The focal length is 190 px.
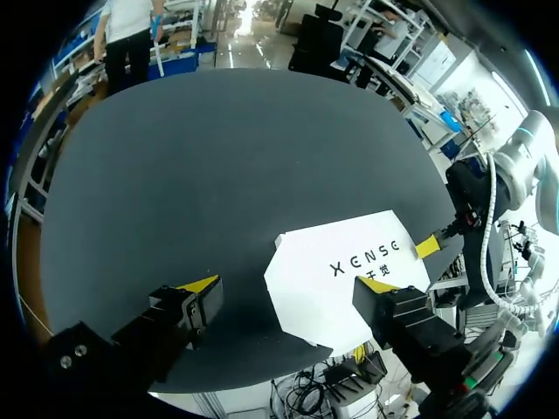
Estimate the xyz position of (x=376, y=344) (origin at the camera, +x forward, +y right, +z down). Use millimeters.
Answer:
(920, 609, 880)

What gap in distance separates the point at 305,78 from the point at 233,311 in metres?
0.615

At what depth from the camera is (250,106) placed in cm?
33.9

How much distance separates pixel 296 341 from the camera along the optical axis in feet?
0.665

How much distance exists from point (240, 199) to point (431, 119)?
1697 millimetres

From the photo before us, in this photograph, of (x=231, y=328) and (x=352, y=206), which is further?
(x=352, y=206)

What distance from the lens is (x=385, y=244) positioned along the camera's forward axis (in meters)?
0.257

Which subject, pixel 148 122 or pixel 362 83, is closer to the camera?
pixel 148 122

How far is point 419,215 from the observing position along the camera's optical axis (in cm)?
36.0

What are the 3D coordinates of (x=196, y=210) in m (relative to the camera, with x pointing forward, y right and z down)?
(0.232, -0.126, -0.007)

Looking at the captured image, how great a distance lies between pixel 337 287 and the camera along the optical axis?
0.697 ft

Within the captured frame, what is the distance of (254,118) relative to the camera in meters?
0.327

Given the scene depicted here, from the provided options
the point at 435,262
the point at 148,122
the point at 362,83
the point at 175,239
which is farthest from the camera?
the point at 362,83

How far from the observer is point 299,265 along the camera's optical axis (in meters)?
0.212

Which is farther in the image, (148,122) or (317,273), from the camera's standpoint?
(148,122)

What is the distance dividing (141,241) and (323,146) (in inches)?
14.10

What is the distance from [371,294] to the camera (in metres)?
0.086

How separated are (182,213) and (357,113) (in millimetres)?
508

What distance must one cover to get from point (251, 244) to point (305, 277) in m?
0.082

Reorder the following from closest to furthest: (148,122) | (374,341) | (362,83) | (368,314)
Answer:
(368,314) → (148,122) → (374,341) → (362,83)

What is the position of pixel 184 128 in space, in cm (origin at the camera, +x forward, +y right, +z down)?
(27.7, -19.2, -16.3)

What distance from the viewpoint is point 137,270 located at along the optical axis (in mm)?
178

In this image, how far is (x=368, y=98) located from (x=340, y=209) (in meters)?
0.523
